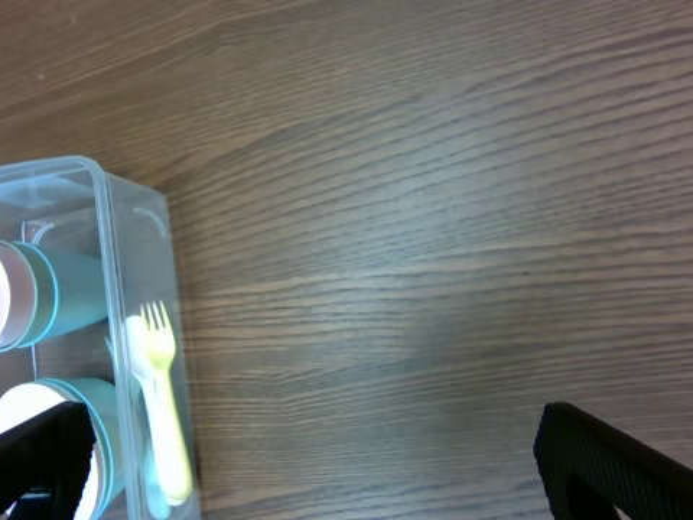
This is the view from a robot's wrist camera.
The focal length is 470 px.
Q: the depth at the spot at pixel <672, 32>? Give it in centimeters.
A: 32.0 centimetres
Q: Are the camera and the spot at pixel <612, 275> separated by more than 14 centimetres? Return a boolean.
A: true
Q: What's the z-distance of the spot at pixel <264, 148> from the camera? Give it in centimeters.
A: 37.4 centimetres
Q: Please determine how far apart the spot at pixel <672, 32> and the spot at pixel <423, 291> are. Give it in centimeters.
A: 23.3 centimetres
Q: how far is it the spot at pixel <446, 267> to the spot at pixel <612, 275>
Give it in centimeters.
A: 10.6 centimetres
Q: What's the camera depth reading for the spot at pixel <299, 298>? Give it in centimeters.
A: 36.6 centimetres
